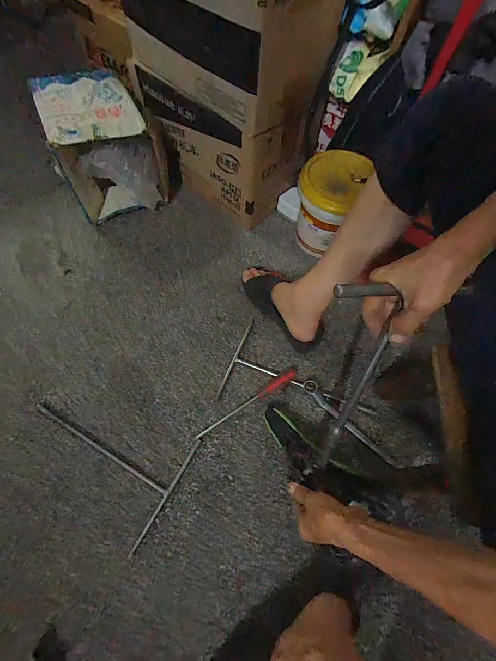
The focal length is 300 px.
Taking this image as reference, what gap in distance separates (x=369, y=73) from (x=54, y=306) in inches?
32.21

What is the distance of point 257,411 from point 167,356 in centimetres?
21.5

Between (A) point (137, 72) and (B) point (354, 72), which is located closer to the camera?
(B) point (354, 72)

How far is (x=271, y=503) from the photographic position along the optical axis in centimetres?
51.5

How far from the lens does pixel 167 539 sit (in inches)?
19.29

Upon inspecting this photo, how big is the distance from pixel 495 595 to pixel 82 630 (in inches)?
20.21

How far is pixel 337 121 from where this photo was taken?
0.715 metres

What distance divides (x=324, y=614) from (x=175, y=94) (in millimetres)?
972

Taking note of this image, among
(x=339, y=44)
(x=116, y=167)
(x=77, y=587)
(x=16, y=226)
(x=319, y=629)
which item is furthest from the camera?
(x=16, y=226)

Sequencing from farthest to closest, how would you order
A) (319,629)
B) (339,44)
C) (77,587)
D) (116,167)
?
(116,167), (339,44), (77,587), (319,629)

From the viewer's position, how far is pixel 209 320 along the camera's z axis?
670mm

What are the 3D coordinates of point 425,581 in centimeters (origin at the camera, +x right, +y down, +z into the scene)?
(16.2, 22.9, 27.7)

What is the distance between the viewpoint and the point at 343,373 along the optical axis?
62.0 centimetres

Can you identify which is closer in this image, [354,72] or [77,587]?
[77,587]

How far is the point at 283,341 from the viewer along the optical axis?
0.654m

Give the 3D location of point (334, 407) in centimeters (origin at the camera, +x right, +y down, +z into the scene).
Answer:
(16.7, 14.9, 58.9)

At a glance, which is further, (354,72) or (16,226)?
(16,226)

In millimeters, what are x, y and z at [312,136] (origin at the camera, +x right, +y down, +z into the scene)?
(167, -501, 787)

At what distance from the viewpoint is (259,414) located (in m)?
0.579

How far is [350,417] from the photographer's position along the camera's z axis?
1.902 ft

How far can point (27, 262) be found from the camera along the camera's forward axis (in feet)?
2.363

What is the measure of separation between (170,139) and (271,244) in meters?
0.354

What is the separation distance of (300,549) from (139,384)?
0.400 metres
